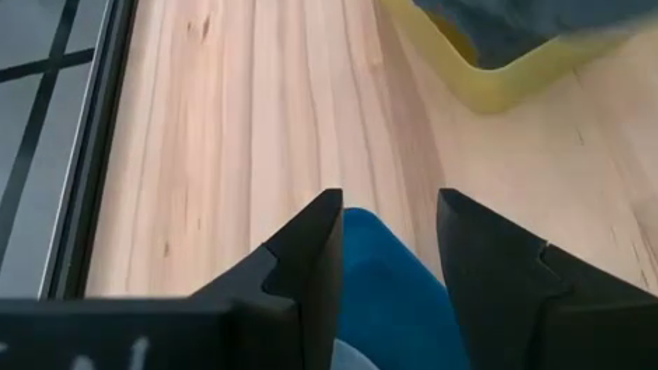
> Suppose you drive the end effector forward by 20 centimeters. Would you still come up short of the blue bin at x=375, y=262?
No.
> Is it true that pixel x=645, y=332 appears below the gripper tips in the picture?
Yes.
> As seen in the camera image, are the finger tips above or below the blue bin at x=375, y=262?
Above.
